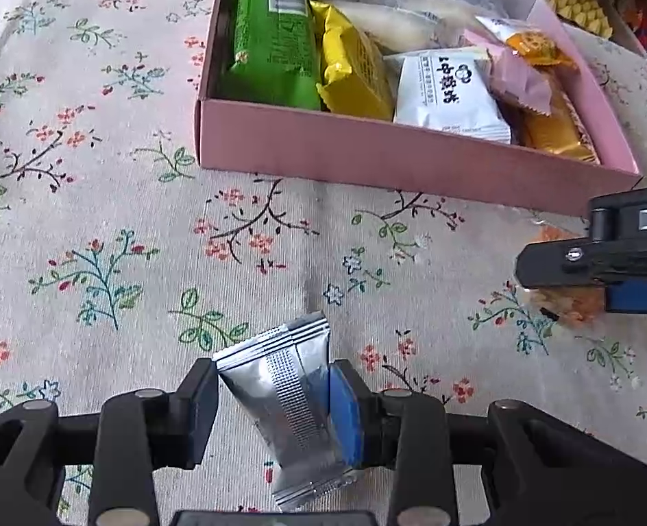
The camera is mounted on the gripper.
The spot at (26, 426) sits 7.8 centimeters from the camera.
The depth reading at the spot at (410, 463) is 7.7 centimeters.
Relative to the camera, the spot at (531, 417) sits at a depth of 9.2 centimeters.
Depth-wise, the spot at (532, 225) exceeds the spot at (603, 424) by 5.4 centimeters.
